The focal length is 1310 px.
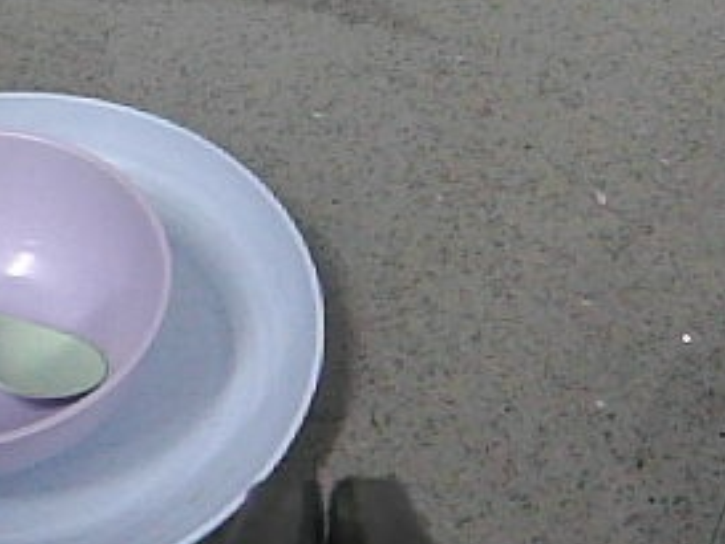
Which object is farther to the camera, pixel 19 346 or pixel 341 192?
pixel 341 192

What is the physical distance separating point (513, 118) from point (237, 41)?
0.427ft

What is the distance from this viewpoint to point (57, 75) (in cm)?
57.1

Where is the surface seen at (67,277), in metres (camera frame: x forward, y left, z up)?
(0.469, 0.105, -0.002)

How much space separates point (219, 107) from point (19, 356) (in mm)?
170

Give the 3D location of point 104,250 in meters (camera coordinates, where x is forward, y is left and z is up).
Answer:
(0.460, 0.090, 0.007)

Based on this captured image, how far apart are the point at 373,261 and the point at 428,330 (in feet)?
0.129

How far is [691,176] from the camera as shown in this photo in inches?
22.52

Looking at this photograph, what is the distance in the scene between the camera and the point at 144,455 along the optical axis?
440mm

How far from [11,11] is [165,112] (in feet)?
0.311

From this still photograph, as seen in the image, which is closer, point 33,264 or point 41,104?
point 33,264

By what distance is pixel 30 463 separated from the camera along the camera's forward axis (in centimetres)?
39.9

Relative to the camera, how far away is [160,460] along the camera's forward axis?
439mm

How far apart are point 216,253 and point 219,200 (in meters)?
0.021

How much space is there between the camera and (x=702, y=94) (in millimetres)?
611

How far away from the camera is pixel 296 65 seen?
1.945 ft

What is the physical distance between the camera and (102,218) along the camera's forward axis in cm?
45.9

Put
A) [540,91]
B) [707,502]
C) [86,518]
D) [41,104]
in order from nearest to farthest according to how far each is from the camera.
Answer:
[86,518], [707,502], [41,104], [540,91]

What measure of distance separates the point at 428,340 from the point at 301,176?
0.097 meters

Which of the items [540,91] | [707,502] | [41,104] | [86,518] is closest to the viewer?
[86,518]

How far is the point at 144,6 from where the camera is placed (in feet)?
1.999

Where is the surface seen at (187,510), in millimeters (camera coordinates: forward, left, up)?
(415, 55, -75)

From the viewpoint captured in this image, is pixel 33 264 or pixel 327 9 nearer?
pixel 33 264
